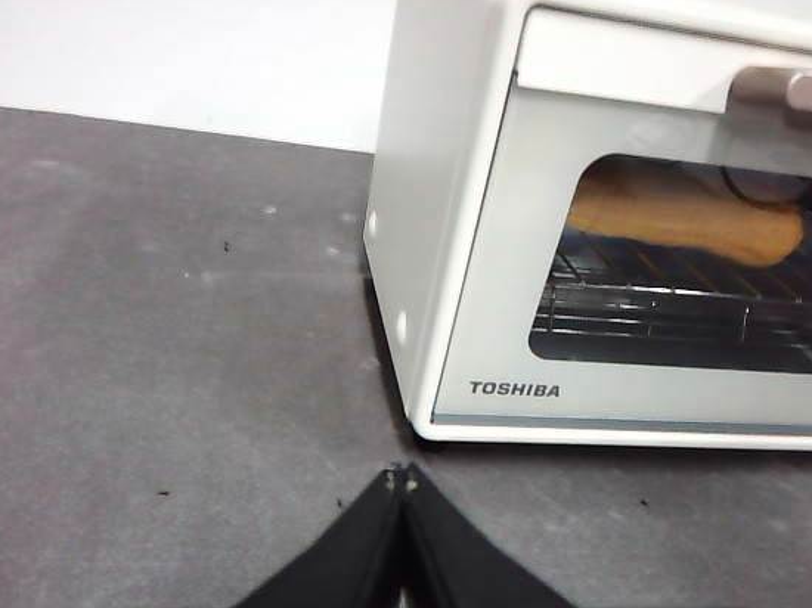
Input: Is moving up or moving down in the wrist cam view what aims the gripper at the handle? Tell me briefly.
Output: Needs to go up.
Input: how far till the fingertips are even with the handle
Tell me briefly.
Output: 111 millimeters along the approach axis.
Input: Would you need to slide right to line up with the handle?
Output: yep
